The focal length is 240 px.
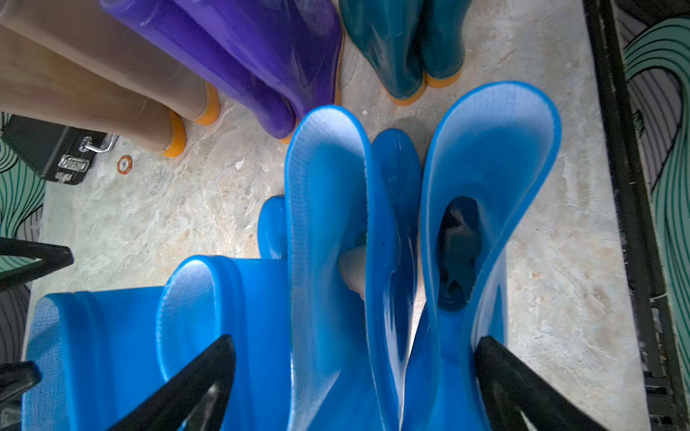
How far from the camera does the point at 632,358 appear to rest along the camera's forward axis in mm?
286

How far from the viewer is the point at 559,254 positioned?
317mm

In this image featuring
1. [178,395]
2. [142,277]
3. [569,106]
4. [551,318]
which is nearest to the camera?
[178,395]

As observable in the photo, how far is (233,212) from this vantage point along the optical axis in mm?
446

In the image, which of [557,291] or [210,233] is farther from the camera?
[210,233]

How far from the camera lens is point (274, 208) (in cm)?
37.1

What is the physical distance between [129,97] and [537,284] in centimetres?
67.1

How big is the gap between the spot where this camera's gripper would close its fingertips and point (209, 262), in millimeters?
77

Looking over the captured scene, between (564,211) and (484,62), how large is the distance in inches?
9.13

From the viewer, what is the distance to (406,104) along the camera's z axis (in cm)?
38.6

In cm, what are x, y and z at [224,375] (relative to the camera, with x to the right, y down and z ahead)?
(-4.8, 5.7, 9.2)

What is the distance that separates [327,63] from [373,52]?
8.5cm

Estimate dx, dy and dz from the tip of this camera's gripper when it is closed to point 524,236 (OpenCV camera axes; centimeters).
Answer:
(23.5, -2.1, 23.4)

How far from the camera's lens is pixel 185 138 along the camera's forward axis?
492 mm

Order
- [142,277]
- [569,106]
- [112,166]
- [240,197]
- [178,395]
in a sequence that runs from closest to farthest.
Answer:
[178,395] < [569,106] < [240,197] < [142,277] < [112,166]

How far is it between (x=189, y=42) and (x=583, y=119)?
471 millimetres

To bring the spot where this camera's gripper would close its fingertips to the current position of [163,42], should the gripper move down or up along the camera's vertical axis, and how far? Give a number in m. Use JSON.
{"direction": "up", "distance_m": 0.181}

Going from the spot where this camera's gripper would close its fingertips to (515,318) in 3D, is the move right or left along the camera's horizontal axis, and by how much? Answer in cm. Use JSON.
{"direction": "right", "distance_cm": 21.7}

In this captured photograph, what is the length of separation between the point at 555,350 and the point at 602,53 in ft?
1.261

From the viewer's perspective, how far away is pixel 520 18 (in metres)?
0.365

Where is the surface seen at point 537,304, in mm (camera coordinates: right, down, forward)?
(243, 111, 316)

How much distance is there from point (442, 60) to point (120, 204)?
677 mm

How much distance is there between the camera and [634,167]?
0.321m

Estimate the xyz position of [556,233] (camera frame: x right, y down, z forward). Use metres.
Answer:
(0.272, 0.025, 0.320)

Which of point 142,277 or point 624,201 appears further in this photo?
point 142,277

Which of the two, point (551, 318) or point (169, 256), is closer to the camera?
point (551, 318)

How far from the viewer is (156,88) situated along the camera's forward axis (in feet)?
1.217
